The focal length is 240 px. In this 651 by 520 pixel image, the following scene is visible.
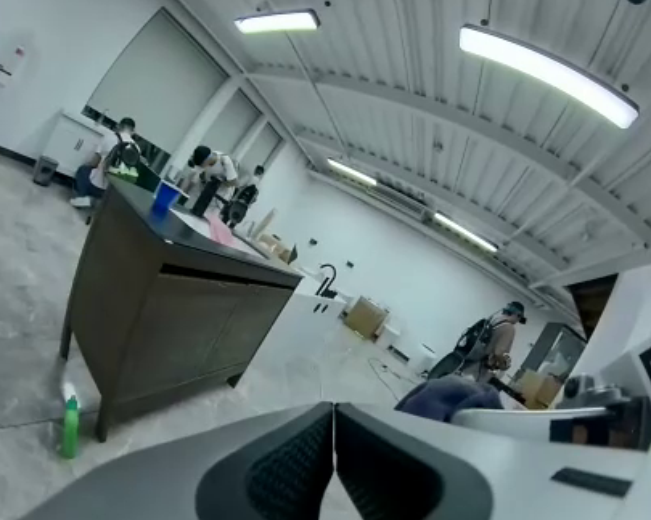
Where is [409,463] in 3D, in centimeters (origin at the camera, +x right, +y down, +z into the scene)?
(2.5, 6.0, 5.5)

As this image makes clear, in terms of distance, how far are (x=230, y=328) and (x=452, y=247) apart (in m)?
4.667

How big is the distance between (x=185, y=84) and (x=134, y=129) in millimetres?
1579

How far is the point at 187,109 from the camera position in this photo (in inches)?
129.18

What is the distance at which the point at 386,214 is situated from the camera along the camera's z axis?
200.13 inches

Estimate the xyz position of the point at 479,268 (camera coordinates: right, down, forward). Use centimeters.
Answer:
(304.2, 11.9, 432.3)

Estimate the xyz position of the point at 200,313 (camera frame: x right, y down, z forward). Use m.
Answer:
(-0.388, 0.160, 0.687)

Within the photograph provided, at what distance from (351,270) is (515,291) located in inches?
132.26

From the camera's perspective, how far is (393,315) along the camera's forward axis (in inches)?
185.21

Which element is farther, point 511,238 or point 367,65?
point 511,238

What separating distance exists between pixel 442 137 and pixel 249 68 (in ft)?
10.425

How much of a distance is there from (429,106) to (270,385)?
2.894m

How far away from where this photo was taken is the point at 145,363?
1.843 ft

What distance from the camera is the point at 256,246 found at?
1.152 metres

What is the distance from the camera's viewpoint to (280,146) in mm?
5273

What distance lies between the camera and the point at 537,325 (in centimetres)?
363.1

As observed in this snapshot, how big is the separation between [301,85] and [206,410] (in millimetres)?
4173

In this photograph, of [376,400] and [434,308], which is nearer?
[376,400]

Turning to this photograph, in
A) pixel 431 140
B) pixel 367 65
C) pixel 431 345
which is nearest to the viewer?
pixel 367 65

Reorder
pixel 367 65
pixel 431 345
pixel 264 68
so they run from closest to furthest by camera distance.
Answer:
pixel 367 65, pixel 264 68, pixel 431 345

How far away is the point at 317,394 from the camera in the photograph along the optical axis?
1.640 metres

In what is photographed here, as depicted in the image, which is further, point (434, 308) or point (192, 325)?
point (434, 308)

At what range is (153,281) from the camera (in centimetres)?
48.6
